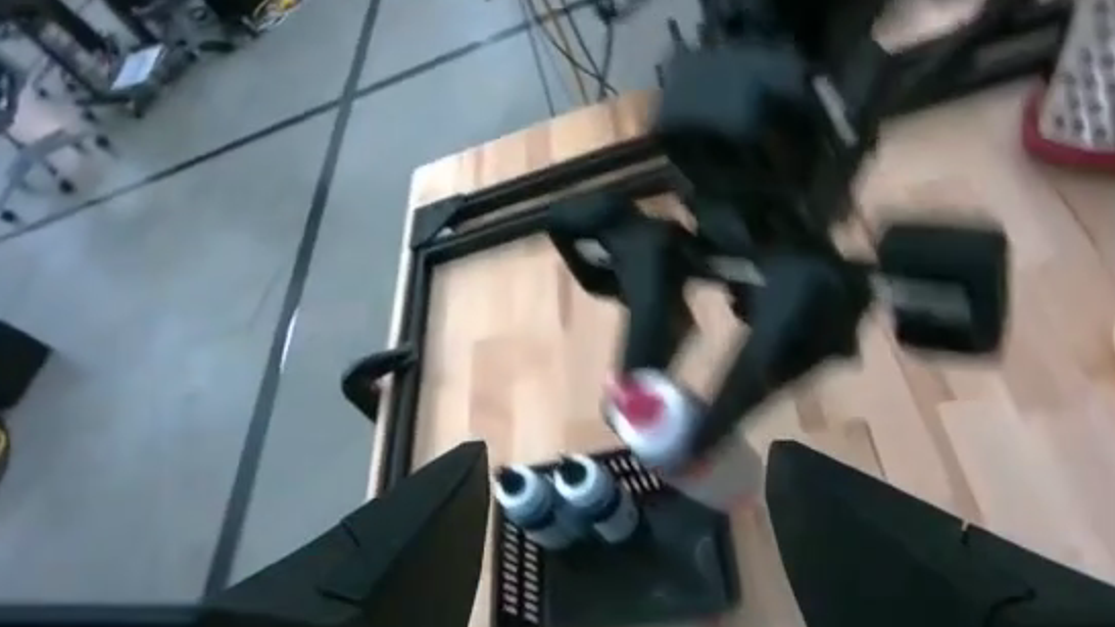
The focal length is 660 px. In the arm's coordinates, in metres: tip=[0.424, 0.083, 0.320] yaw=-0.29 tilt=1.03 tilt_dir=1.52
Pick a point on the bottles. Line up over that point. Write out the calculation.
Bottles: at (601, 501)
Going straight down, the gripper lands: below the image
Gap right in the image: about -0.097 m
Gap up in the image: about 0.114 m
Image right, in the arm's axes = (cos(yaw), sin(yaw)) = (cos(-0.29), sin(-0.29)) = (0.958, -0.286)
Image up, in the arm's axes = (-sin(yaw), cos(yaw)) = (0.286, 0.958)
Move = gap right * image right + gap up * image up = -0.097 * (0.958, -0.286) + 0.114 * (0.286, 0.958) = (-0.060, 0.137) m
Target = tip + move = (0.424, 0.083) + (-0.060, 0.137) = (0.364, 0.220) m
Length of the move = sqrt((-0.060)^2 + 0.137^2) = 0.150 m
Lined up before moving (within 0.02 m)? 0.150 >= 0.02, so no
